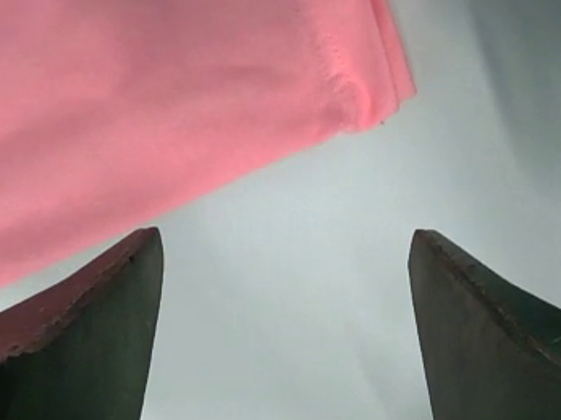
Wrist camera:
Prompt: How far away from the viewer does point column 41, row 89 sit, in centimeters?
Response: 21.0 centimeters

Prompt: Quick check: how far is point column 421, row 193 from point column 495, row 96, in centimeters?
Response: 4.9 centimeters

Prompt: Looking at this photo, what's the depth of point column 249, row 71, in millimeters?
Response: 209 millimeters

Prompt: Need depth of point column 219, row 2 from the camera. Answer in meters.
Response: 0.197 meters

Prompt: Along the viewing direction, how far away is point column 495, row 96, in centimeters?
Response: 23.7 centimeters

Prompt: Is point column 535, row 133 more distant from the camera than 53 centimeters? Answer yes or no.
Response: No

